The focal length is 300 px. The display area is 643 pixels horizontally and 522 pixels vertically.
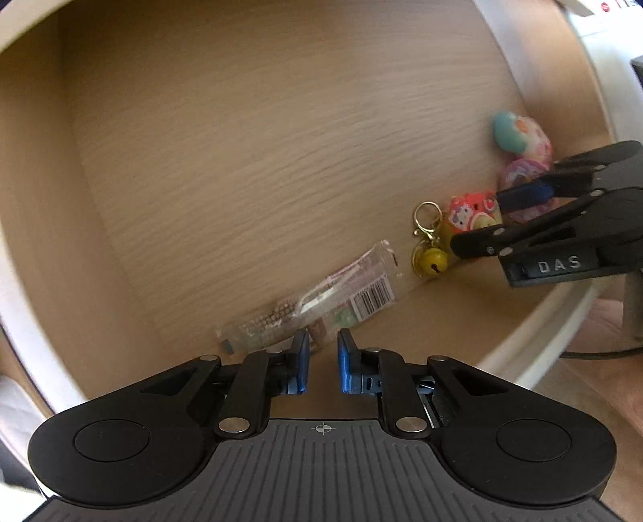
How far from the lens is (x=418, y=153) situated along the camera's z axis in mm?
190

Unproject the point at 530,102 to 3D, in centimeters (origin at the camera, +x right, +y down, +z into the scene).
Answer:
(20.7, -16.5, 22.3)

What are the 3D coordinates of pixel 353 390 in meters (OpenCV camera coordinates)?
(0.009, 0.045, 0.099)

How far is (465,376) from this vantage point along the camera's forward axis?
0.258ft

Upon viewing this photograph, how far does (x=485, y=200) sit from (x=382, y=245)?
0.287 feet

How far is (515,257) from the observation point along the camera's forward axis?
12.4 centimetres

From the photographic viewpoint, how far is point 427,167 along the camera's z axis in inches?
7.62

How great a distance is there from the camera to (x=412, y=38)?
0.565ft

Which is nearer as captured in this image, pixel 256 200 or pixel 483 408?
pixel 483 408

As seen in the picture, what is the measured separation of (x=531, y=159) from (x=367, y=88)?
0.146m

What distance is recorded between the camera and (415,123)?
18.5cm

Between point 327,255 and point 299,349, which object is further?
point 327,255

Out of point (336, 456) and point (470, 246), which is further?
point (470, 246)

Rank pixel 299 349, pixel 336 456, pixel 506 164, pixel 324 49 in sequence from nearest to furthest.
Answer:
1. pixel 336 456
2. pixel 299 349
3. pixel 324 49
4. pixel 506 164

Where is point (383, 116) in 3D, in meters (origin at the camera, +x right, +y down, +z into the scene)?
(0.036, -0.095, 0.176)

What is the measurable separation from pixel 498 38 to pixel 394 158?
20.6cm

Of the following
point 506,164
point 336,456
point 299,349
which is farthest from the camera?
point 506,164

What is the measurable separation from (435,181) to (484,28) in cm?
18.5

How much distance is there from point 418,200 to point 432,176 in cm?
2.2

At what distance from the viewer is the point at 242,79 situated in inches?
5.75

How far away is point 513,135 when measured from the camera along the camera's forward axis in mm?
197

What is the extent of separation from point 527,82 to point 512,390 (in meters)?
0.302

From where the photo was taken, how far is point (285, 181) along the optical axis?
0.165m
